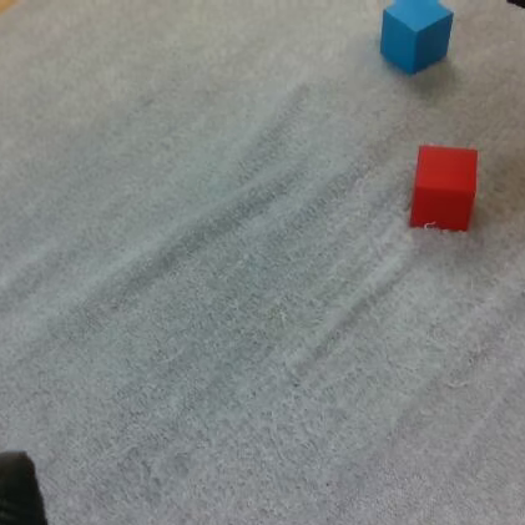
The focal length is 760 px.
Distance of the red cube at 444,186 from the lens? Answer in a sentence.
The depth at the red cube at 444,186 is 49.3 cm.
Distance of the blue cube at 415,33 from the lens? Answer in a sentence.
The depth at the blue cube at 415,33 is 58.9 cm.
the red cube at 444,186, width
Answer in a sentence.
The width across the red cube at 444,186 works out to 4.0 cm.
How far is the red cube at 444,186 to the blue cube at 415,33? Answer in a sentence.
The red cube at 444,186 and the blue cube at 415,33 are 16.4 cm apart.
